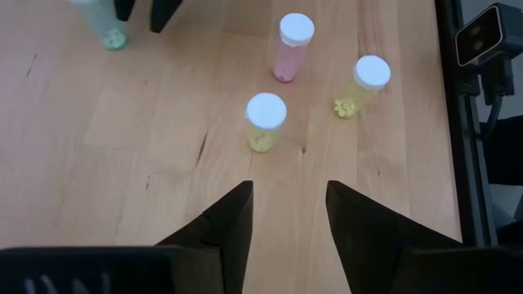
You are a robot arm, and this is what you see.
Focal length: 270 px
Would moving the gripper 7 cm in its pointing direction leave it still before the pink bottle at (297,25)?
yes
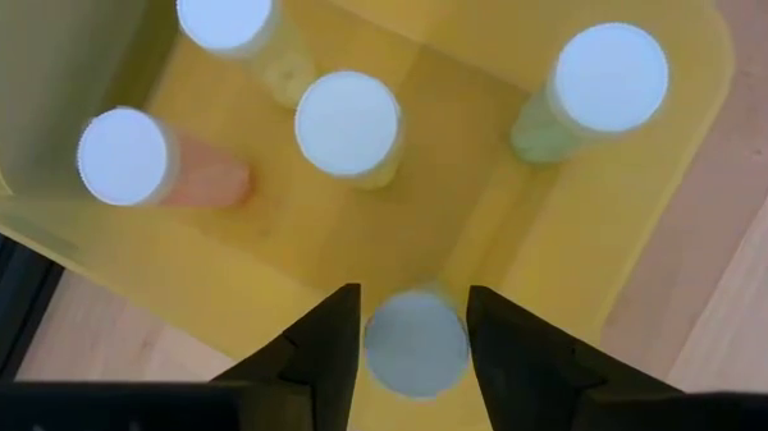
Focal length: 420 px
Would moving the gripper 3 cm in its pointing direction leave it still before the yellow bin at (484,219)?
yes
